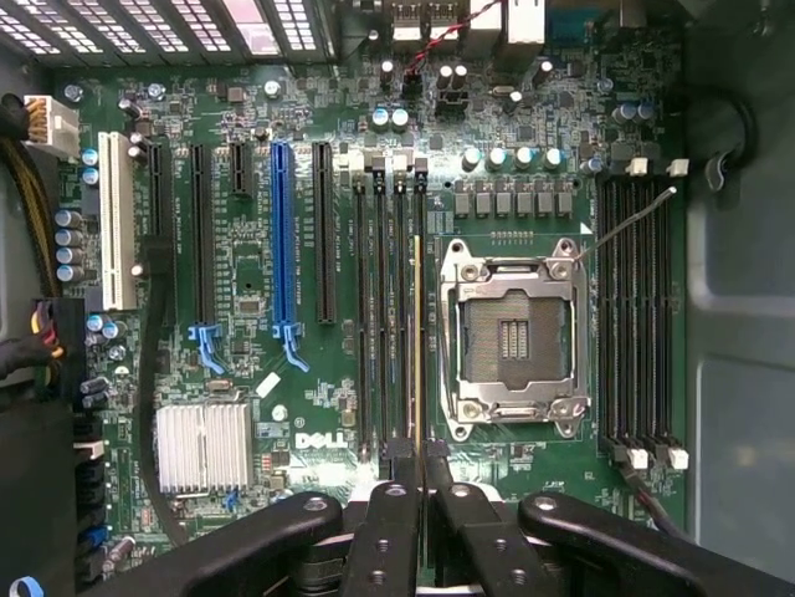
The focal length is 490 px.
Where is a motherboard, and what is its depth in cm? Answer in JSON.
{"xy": [385, 276], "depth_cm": 24.8}
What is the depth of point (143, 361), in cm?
24.0
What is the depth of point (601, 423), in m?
0.250
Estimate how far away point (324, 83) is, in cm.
24.9
